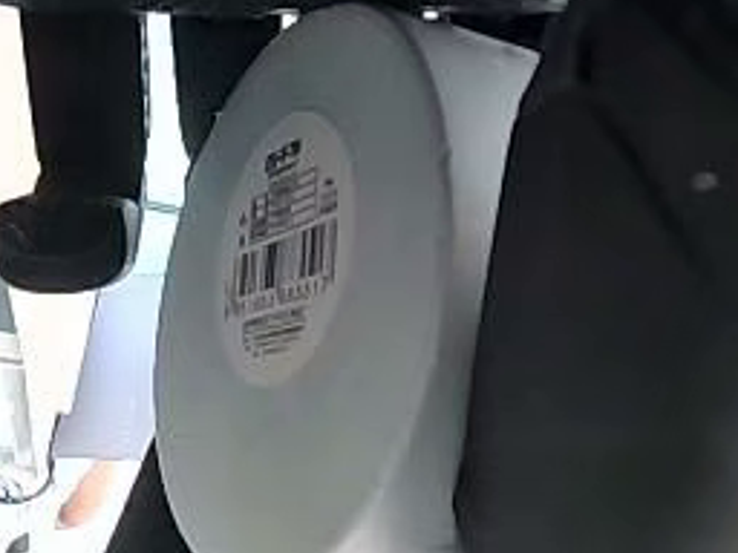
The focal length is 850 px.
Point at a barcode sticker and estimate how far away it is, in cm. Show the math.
Pixel: (289, 208)
Opposite edges: (267, 385), (306, 115)
Apparent size = sqrt((306 - 267)^2 + (385 - 115)^2) = 273 px
Real size ≈ 2.9 cm
Distance from the camera = focal length * real size / apparent size = 850 * 2.9 / 273 = 9.0 cm
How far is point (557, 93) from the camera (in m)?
0.06
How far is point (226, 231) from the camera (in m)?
0.10
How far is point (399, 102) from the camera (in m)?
0.08
